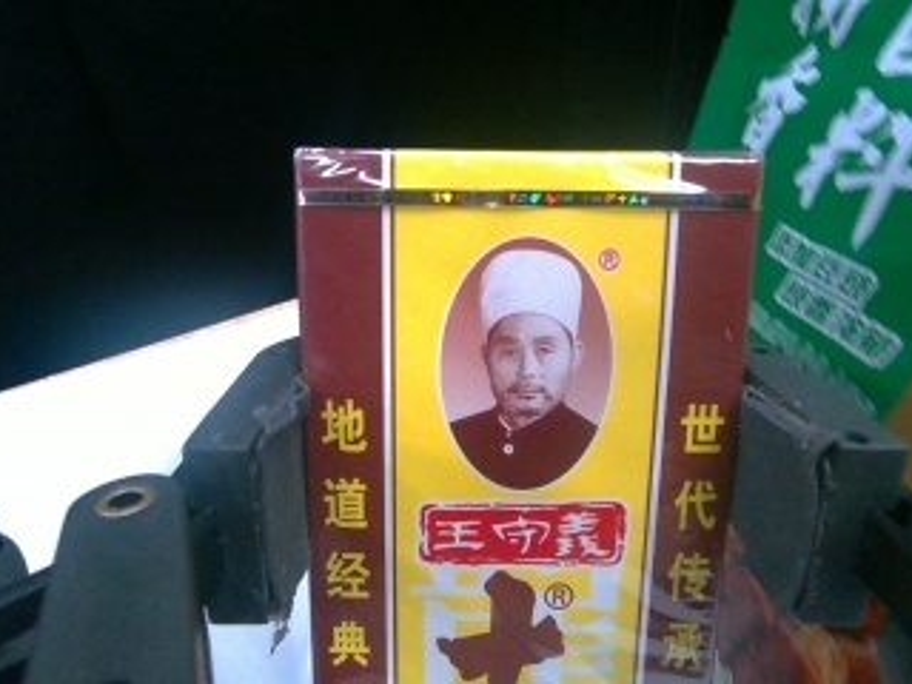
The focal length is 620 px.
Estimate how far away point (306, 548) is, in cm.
8.3
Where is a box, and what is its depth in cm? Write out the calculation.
Position in the image: (525, 277)
Edge pixels: (309, 415), (737, 419)
Apparent size = √((737 - 309)² + (419 - 415)²) = 428 px
True size ≈ 5.6 cm
Distance = focal length × true size / apparent size = 620 × 5.6 / 428 = 8.1 cm
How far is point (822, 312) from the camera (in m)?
0.122
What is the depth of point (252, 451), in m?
0.067
